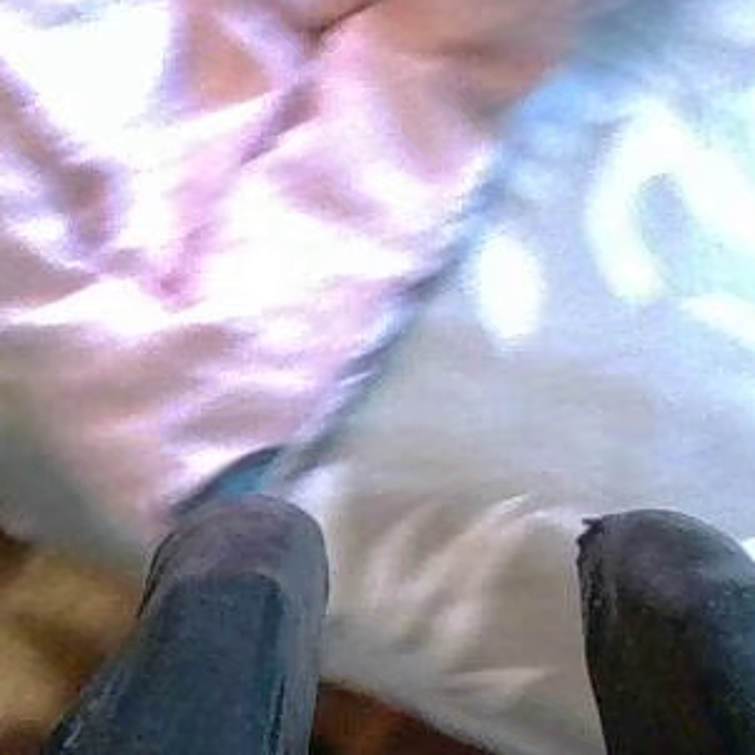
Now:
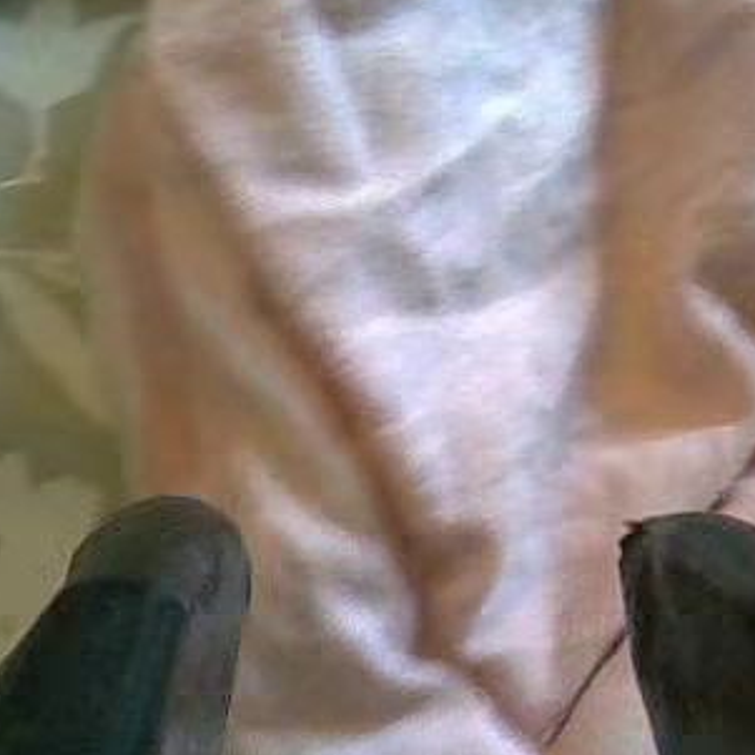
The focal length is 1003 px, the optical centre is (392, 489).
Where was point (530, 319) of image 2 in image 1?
[129, 33]
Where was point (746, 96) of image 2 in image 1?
out of view
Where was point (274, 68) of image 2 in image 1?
out of view
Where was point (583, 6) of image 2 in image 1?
out of view
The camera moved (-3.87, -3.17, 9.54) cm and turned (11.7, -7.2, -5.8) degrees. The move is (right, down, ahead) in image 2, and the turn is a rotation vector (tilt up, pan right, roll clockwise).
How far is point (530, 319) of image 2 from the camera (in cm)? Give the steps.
In image 1: (129, 33)
Lens distortion: small
Without the rotation = (129, 33) rotated by (-11.7, 7.2, 5.8) degrees = (306, 253)
Disparity in x = 306 - 530 = -224 px
Pixels from centre = 306 - 392 = -86 px
Depth = (focal length * move right - pixels from centre * move ahead) / disparity = (1003 * (-3.87) - (-86) * 9.54) / (-224) = (-3881.61 - (-820.44)) / (-224) = -3061.17 / (-224) = 13.7 cm
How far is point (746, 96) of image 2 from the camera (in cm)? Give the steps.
In image 1: out of view, so can't triangulate
Depth by eye: about 13.6 cm
